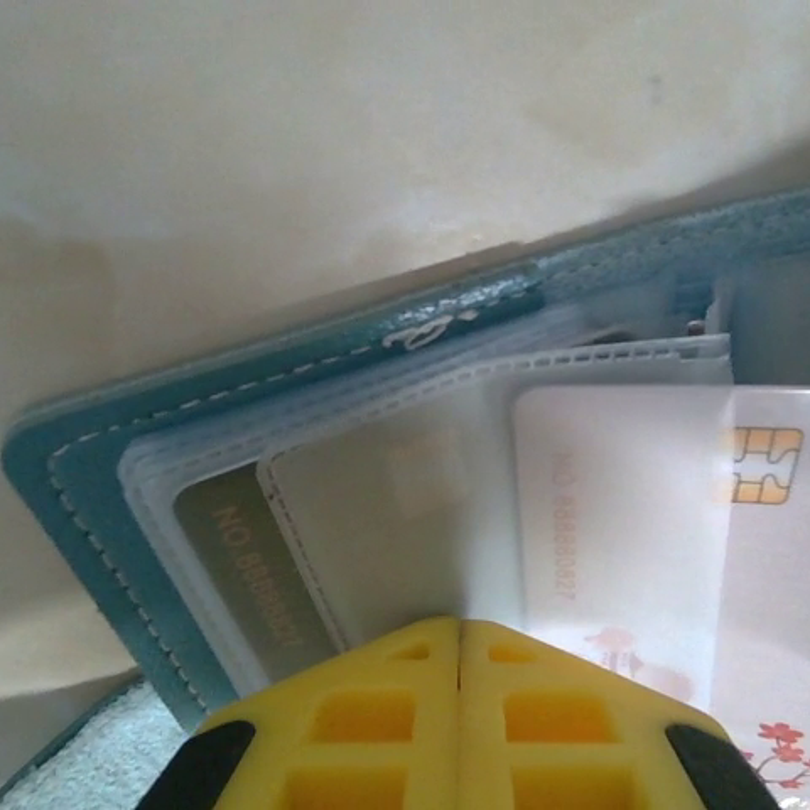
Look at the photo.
Distance from the fingertips to the card holder located at (66,448): 5.7cm.
